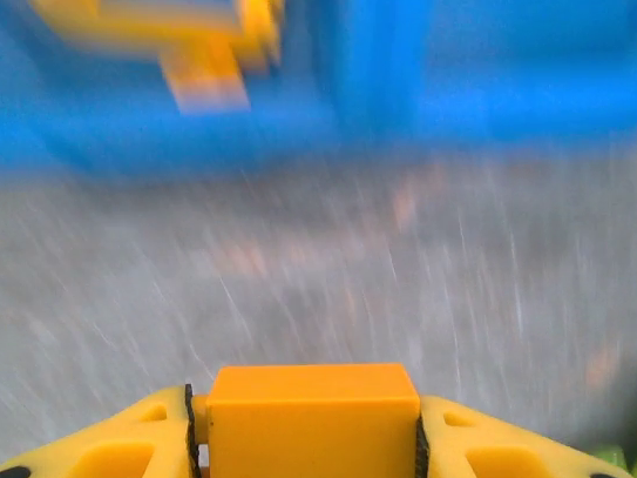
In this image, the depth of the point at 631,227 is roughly 21.8 cm.
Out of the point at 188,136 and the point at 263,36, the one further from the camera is the point at 263,36.
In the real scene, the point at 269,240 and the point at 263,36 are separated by 8.7 cm, point to point.
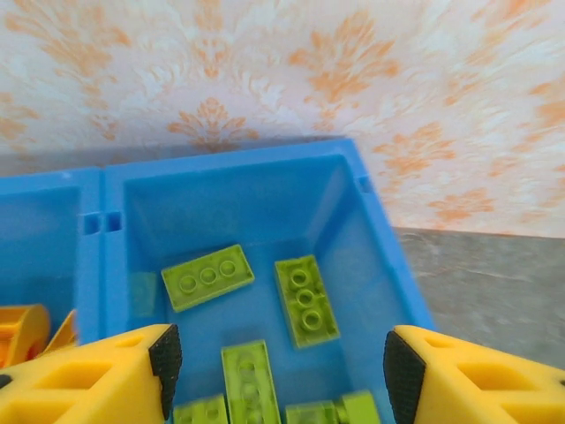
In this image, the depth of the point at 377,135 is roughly 23.4 cm.
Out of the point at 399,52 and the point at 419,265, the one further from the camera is the point at 419,265.
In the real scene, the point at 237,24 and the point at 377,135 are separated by 11.6 cm, point to point.
